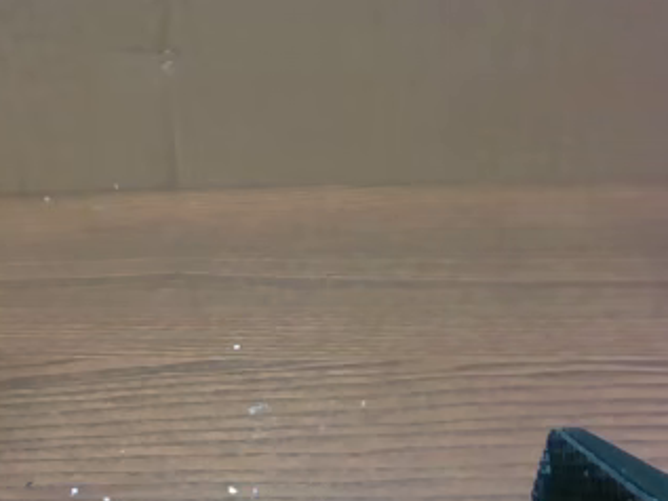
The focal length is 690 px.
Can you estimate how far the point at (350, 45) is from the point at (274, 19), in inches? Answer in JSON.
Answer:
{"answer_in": 2.6}
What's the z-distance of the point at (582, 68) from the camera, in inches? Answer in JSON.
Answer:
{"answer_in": 23.3}
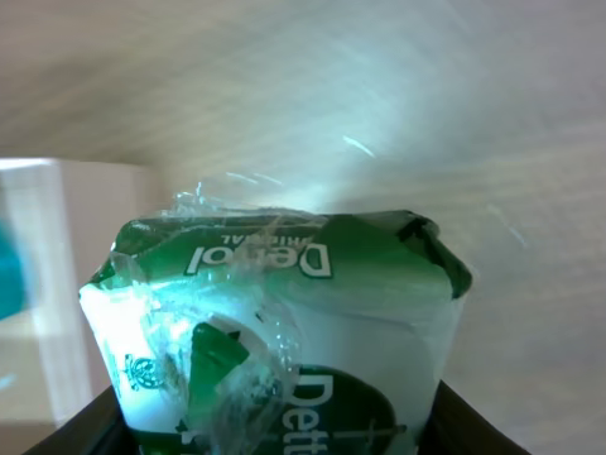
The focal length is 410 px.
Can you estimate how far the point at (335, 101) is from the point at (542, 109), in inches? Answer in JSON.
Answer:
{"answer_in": 4.6}
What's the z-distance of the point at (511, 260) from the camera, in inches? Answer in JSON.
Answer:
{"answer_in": 9.7}
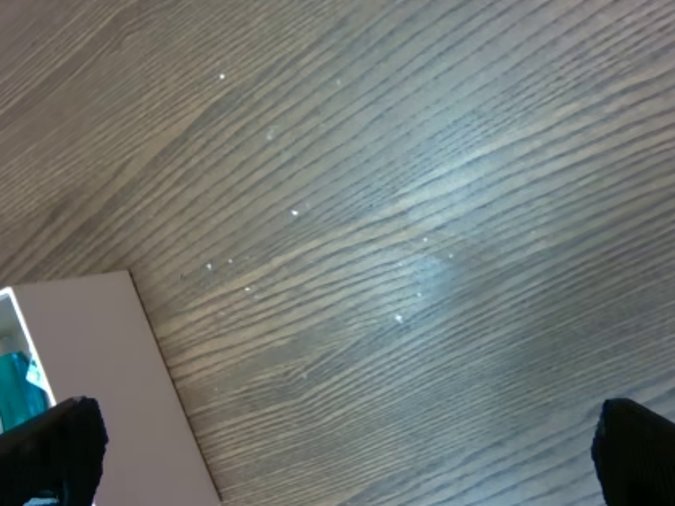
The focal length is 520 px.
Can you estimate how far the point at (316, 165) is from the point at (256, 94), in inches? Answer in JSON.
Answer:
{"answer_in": 2.6}
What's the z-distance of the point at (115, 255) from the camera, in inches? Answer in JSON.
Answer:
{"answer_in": 15.7}
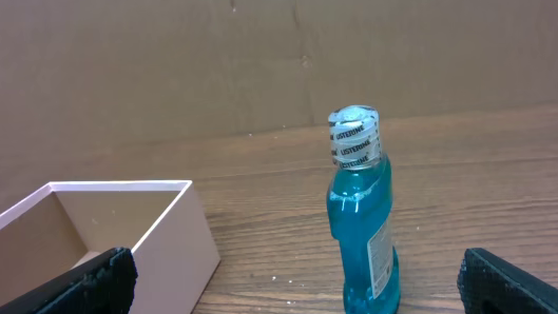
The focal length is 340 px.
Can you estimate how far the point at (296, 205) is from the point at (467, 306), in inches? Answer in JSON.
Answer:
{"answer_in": 13.4}
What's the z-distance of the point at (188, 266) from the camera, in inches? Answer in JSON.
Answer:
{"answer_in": 12.3}
